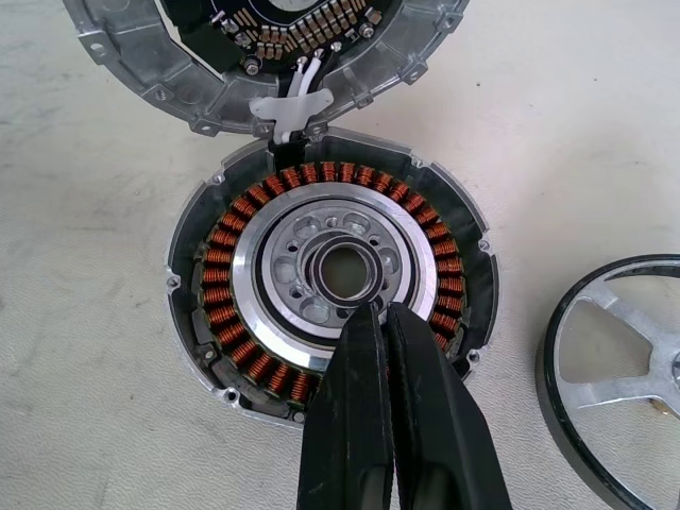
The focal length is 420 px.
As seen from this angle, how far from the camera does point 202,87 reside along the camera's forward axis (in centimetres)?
10.3

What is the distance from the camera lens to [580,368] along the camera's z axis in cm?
13.5

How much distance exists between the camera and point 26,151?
0.152m

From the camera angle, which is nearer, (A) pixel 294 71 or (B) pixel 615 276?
(A) pixel 294 71

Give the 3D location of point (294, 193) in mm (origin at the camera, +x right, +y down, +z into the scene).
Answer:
(-13, -18, 127)

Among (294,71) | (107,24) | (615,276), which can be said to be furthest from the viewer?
(615,276)

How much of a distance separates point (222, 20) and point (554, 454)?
147 millimetres

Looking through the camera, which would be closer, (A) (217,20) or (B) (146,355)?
(A) (217,20)

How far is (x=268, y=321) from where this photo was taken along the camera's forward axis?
0.109 metres

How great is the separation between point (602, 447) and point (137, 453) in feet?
0.442

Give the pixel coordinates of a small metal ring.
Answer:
(346, 272)

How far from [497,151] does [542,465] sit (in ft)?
0.382

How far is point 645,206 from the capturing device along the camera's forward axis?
0.166m

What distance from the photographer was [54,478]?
0.354 ft

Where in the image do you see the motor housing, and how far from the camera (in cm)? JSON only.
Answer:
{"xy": [328, 288], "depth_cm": 11.6}

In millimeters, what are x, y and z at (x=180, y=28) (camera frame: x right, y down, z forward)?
(-35, -49, 90)

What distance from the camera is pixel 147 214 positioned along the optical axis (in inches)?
5.72

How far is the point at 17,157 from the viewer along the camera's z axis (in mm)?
150
